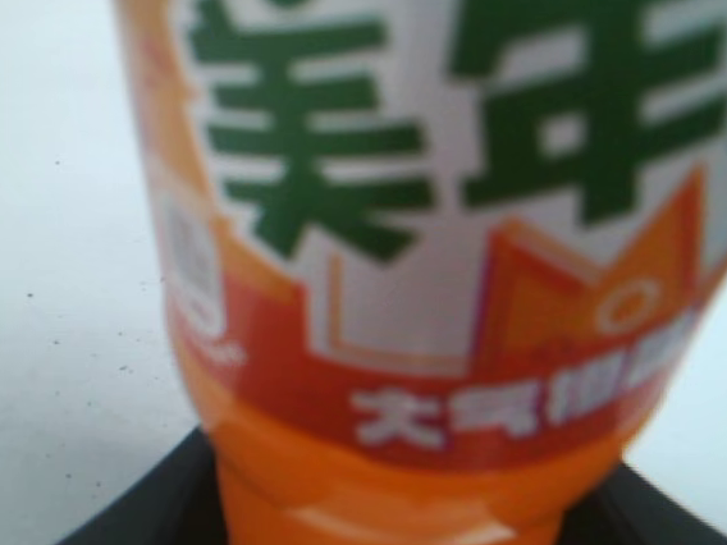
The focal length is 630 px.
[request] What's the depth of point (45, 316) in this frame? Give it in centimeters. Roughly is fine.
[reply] 21 centimeters
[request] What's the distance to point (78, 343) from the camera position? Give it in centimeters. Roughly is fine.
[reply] 20 centimeters
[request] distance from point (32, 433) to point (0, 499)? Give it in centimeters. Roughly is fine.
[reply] 2 centimeters
